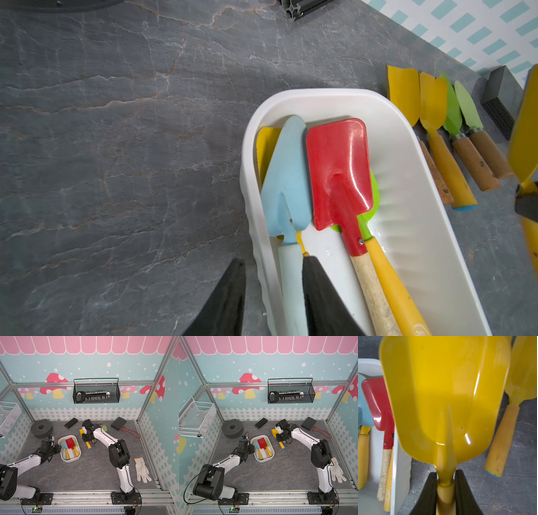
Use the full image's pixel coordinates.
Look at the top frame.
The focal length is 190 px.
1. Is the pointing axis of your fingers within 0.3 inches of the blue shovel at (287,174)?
Nope.
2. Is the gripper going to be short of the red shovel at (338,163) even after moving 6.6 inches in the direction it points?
Nope.
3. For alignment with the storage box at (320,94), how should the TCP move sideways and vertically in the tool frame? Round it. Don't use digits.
Right by two inches; up by three inches.
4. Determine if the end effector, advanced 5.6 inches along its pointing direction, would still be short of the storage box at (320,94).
Nope.
